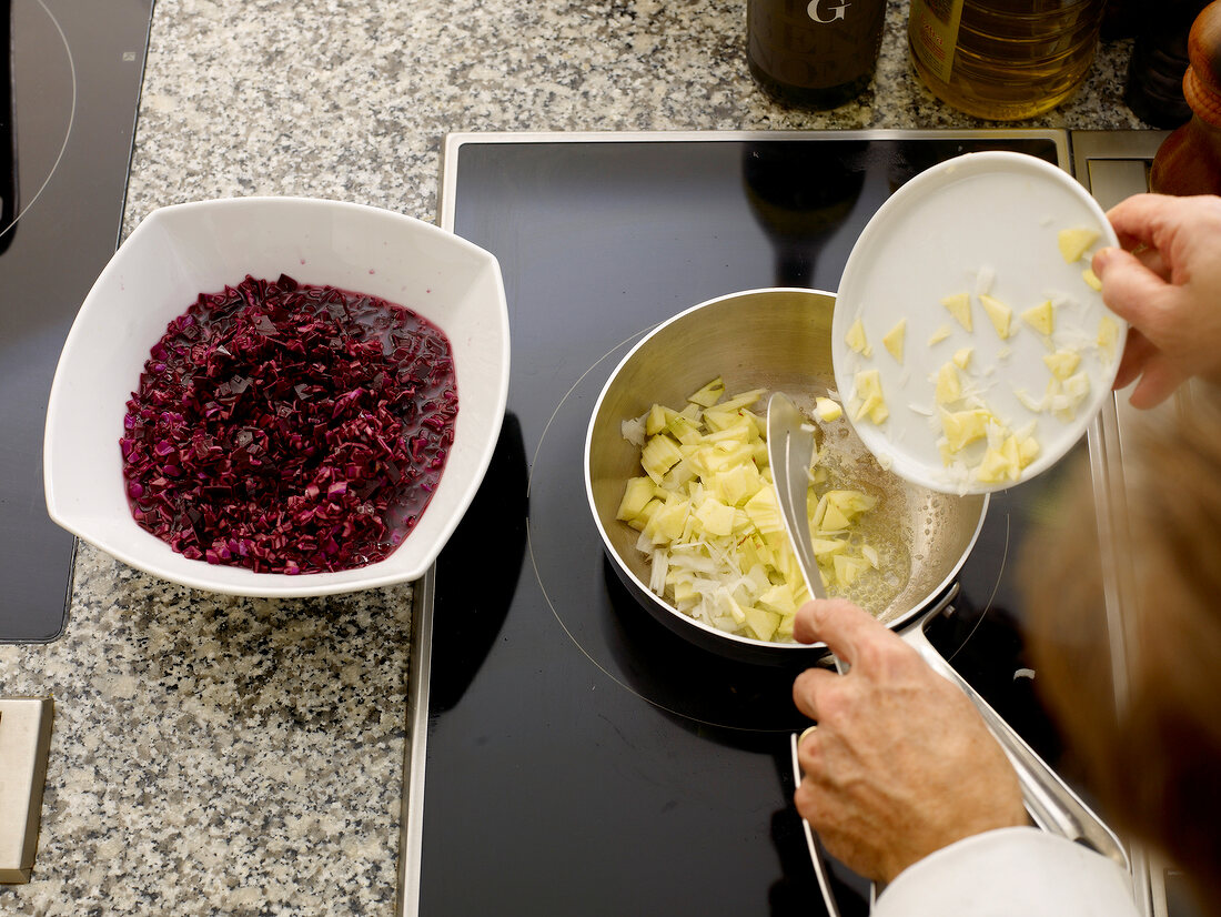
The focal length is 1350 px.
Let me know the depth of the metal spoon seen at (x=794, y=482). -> 26.8in
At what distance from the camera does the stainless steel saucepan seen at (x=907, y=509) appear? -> 29.5in
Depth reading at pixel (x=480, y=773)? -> 27.0in
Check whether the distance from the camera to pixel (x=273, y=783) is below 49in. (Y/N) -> Y
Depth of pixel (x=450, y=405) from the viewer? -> 28.1in
